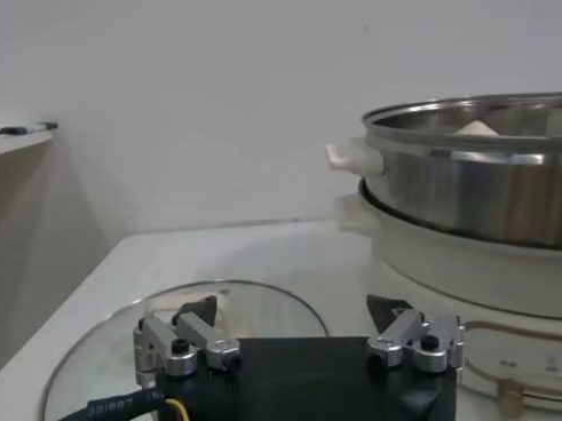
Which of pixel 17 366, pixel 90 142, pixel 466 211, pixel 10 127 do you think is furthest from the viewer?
pixel 90 142

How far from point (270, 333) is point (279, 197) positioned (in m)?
0.324

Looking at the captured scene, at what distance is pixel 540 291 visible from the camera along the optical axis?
10.25 inches

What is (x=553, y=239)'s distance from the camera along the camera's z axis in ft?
0.795

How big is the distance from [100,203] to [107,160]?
3.30 inches

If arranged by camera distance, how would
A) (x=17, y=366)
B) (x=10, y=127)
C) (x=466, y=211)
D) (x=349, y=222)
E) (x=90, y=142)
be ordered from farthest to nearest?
(x=90, y=142)
(x=10, y=127)
(x=17, y=366)
(x=349, y=222)
(x=466, y=211)

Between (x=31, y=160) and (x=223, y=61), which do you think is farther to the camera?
(x=31, y=160)

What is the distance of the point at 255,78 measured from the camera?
24.31 inches

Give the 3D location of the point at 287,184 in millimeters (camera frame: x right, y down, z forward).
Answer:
(12, -46, 685)

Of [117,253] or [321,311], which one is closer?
[321,311]

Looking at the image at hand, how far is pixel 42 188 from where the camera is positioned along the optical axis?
678 millimetres

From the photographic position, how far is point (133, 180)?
67.8 centimetres

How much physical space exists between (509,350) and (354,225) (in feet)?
0.514

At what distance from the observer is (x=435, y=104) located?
0.457 m

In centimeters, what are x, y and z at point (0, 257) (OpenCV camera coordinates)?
(-55.4, 9.4, 72.2)

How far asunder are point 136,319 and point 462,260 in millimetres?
371

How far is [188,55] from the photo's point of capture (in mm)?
603

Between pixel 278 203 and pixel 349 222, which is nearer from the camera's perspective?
pixel 349 222

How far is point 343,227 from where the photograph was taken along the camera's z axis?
365 mm

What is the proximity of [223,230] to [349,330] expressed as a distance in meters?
0.351

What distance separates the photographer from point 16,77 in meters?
0.612

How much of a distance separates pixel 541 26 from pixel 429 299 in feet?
1.755

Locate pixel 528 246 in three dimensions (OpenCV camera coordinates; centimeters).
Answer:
(16.3, 2.4, 24.9)
